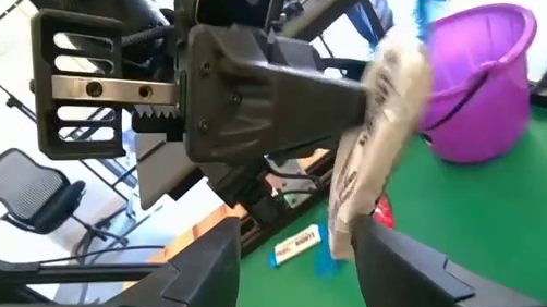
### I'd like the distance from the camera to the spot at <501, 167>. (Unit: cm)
40.7

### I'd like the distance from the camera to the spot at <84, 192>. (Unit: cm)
305.6

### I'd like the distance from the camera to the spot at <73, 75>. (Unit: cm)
14.2

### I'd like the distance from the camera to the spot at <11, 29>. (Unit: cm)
288.3

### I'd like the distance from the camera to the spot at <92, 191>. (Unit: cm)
312.2

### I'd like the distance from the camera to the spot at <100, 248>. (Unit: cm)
296.6

